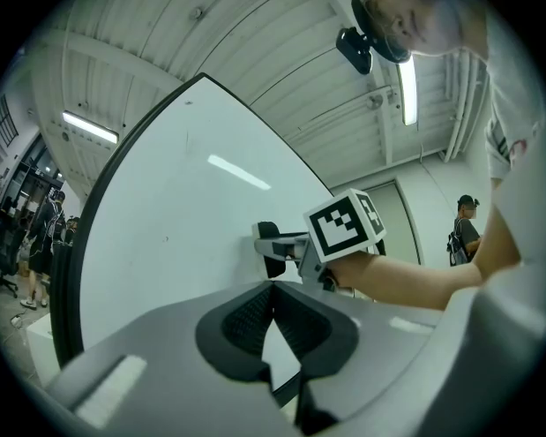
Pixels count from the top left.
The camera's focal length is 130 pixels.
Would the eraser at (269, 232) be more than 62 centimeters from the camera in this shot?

No.

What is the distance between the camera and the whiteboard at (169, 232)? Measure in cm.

16.0 centimeters from the camera.

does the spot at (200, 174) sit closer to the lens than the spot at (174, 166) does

No.

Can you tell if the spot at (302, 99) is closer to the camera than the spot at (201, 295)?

No.

